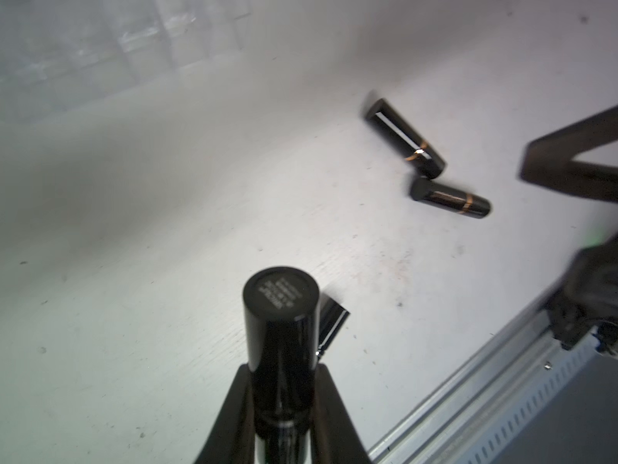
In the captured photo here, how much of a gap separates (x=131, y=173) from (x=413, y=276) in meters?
0.246

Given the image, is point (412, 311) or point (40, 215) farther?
point (412, 311)

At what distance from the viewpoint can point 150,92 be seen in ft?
0.522

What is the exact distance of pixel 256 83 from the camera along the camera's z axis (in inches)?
7.23

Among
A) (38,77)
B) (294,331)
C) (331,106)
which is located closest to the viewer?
(294,331)

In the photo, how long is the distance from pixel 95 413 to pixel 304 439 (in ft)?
0.594

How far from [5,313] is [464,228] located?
368mm

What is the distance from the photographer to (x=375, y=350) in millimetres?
251

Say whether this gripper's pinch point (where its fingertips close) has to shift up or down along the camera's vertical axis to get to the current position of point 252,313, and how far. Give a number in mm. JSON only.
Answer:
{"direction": "up", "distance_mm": 32}

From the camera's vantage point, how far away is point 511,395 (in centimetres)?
32.9

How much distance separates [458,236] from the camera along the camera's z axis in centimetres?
27.2

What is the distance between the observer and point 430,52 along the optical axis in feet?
0.772

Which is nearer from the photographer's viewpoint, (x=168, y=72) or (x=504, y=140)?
(x=168, y=72)

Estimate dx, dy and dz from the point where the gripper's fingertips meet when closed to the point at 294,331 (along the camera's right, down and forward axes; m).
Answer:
(0.005, -0.028, -0.034)

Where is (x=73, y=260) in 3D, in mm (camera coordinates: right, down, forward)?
(-152, 17, 154)

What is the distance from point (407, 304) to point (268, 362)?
0.727 ft

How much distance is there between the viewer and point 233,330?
198 mm

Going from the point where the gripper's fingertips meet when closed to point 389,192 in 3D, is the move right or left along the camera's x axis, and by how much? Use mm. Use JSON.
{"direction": "right", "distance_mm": 79}

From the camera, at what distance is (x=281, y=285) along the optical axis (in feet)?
0.219

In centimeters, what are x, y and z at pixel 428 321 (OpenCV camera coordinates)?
(11.7, 8.3, 27.1)

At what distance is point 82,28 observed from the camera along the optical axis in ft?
0.462

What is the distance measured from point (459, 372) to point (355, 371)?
0.426 feet

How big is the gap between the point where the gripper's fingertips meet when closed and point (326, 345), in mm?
120

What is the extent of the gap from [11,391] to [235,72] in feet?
0.803

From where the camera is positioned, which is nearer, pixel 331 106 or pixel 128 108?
pixel 128 108

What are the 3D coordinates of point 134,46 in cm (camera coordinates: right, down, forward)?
(-11.0, -10.9, 15.2)

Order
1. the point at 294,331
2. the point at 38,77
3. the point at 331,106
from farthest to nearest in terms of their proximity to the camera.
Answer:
the point at 331,106, the point at 38,77, the point at 294,331
